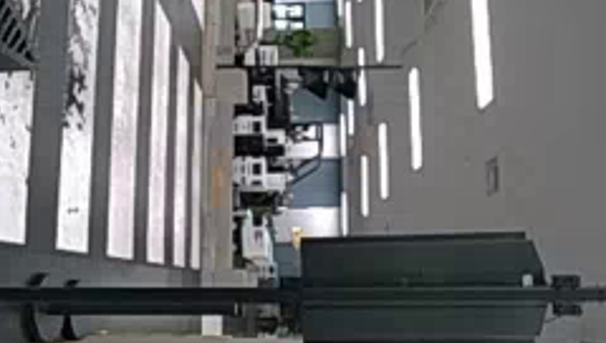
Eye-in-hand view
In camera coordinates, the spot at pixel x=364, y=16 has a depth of 722 centimeters.
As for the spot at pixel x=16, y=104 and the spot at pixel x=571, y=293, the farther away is the spot at pixel x=16, y=104.
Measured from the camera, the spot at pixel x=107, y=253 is 323 centimeters away.
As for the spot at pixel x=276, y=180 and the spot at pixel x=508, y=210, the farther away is the spot at pixel x=276, y=180.
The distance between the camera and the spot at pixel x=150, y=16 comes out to 444 centimeters.
